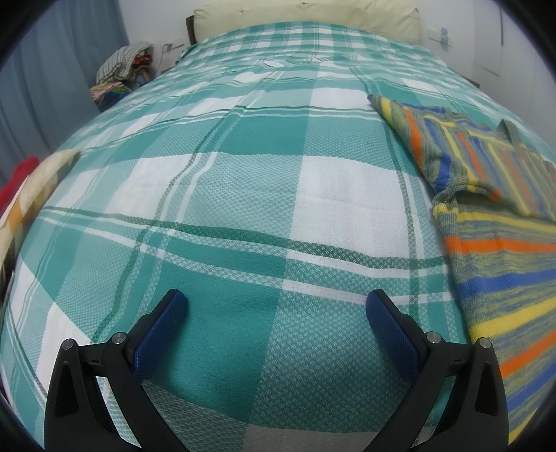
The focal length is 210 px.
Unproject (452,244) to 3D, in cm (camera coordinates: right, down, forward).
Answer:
(10.0, 0.8, 9.0)

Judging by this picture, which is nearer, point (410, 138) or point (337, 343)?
point (337, 343)

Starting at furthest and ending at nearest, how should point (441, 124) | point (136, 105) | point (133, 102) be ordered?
point (133, 102), point (136, 105), point (441, 124)

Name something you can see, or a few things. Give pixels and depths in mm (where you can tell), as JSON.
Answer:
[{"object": "plaid bedspread", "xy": [243, 194], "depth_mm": 128}, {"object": "striped sweater", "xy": [500, 243]}]

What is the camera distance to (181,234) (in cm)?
11.4

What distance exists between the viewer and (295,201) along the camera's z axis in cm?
12.0

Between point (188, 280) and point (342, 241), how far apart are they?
0.258 ft

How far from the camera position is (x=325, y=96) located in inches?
8.69

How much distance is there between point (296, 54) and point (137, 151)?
2.651ft

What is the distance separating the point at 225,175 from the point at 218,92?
0.829 feet

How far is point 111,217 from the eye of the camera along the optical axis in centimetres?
13.5

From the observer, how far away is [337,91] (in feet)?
0.760

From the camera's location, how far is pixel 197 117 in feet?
0.746

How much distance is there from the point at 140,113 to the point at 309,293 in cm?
48.4

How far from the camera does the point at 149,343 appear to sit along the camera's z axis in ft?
0.201

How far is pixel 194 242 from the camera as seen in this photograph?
10.9 centimetres

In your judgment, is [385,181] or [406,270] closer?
[406,270]

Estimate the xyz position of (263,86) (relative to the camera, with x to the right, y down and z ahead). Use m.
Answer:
(-0.019, -0.220, 0.278)
